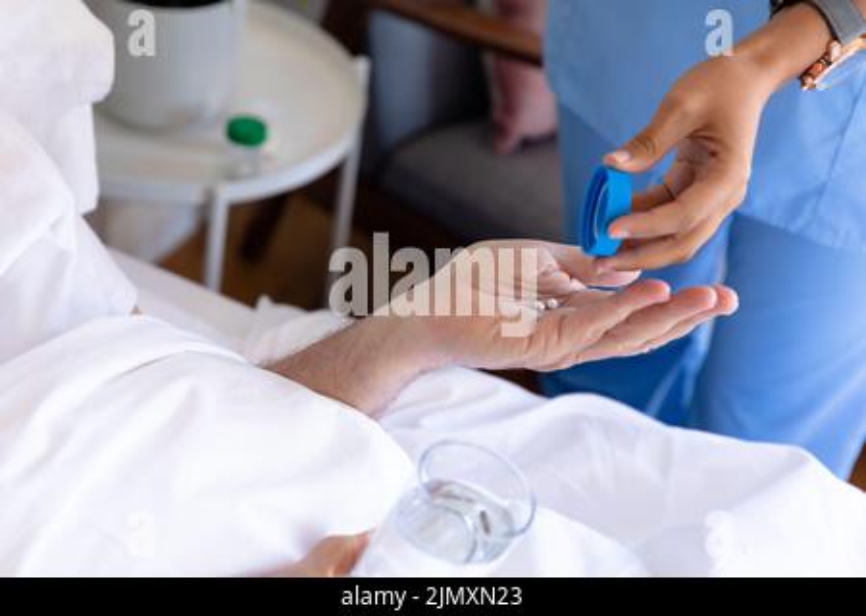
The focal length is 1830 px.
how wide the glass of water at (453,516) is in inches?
2.9
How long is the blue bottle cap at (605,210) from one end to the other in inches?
2.2
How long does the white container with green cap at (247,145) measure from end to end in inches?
2.1
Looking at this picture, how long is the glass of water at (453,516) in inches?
4.5
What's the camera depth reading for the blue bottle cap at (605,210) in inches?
45.8
